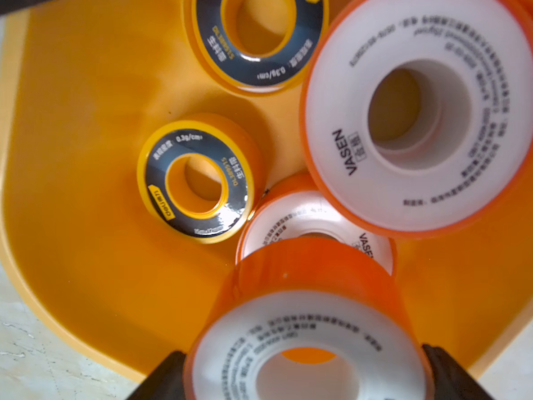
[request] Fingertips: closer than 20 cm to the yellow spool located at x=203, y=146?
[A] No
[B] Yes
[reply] B
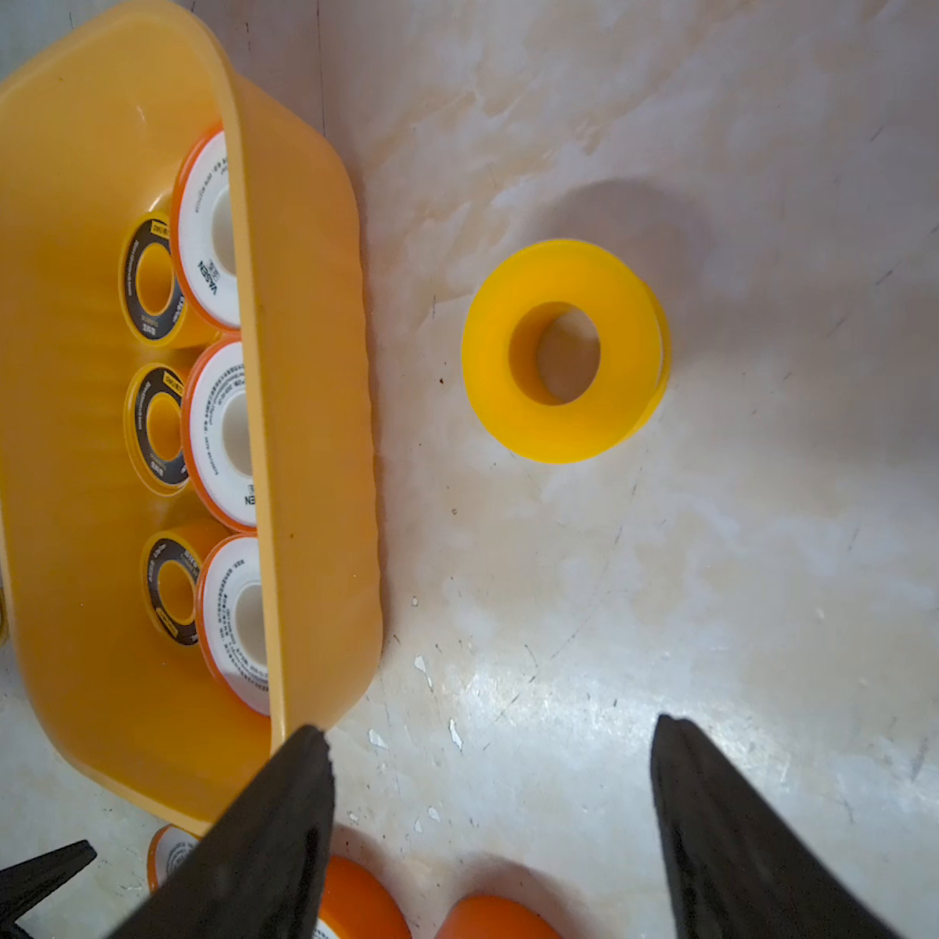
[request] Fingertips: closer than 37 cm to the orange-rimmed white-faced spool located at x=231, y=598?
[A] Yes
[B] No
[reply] A
